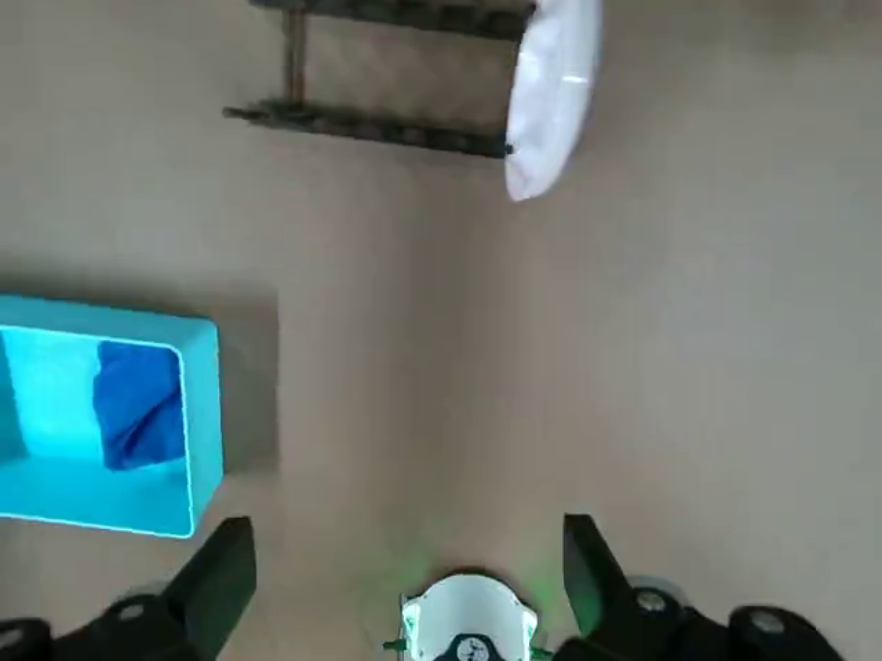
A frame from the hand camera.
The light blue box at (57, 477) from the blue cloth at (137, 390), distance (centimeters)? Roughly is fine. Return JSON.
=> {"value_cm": 18}
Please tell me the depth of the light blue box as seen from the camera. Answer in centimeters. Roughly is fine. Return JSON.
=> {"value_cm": 65}
